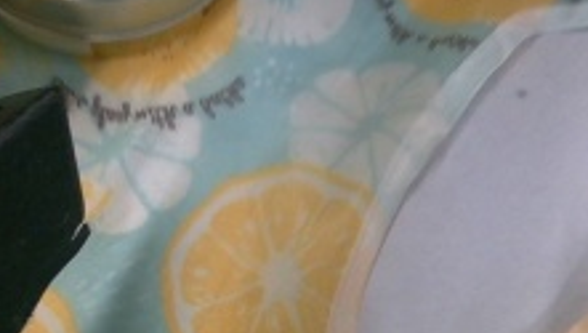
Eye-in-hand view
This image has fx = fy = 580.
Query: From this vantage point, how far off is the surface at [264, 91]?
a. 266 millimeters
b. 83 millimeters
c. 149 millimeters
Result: c
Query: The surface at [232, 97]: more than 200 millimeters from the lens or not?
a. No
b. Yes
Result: a
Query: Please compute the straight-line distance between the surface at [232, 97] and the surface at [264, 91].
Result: 8 millimeters
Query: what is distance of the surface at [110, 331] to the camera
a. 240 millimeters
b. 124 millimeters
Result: b
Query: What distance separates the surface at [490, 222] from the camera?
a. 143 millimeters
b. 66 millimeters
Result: a
